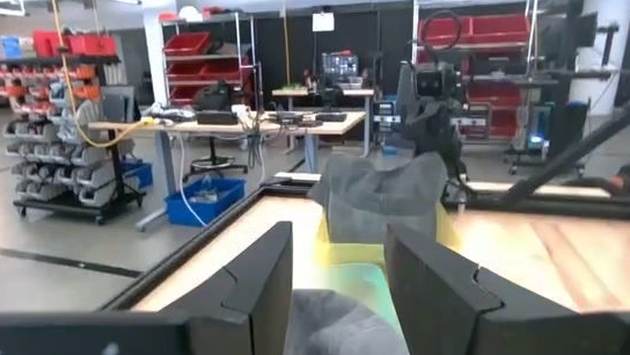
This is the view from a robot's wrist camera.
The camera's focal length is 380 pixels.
Q: When you look at this photo, can you tell me which of the two, point column 331, row 51 or point column 103, row 158, is positioned farther away from the camera that took it? Format: JSON
A: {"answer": "point column 331, row 51"}
Q: Depth to point column 290, row 12, please. I need it in m. Format: JSON
A: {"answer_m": 5.12}
Q: In this image, which is closer: point column 522, row 36 or point column 231, row 98? Format: JSON
A: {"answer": "point column 231, row 98"}
Q: So how far away from us is point column 595, row 65 in this picture in m? Format: JSON
A: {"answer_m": 3.77}
Q: What's the z-distance of point column 236, row 216 from the camera in m? Format: JSON
A: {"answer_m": 0.74}
Q: Please give distance of point column 231, row 98 from point column 595, row 65. I need it in m. Format: JSON
A: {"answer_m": 3.60}
